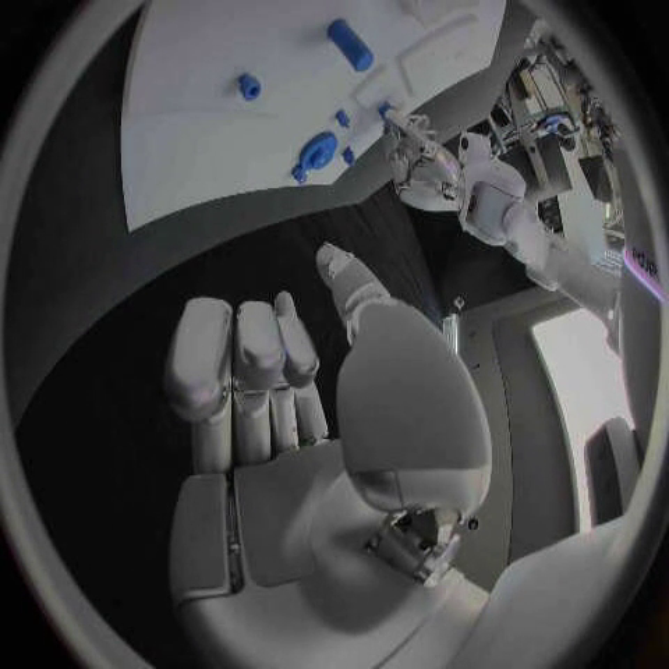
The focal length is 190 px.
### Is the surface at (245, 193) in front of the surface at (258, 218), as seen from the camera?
Yes.

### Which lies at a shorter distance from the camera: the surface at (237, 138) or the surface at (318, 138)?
The surface at (237, 138).

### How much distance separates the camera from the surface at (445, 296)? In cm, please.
248.3cm.

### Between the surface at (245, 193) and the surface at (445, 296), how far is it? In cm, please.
292.7cm.

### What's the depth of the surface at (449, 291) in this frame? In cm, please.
243.5cm.

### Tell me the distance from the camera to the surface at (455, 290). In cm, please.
239.1cm.

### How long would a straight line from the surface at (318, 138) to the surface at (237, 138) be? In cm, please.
11.5cm.

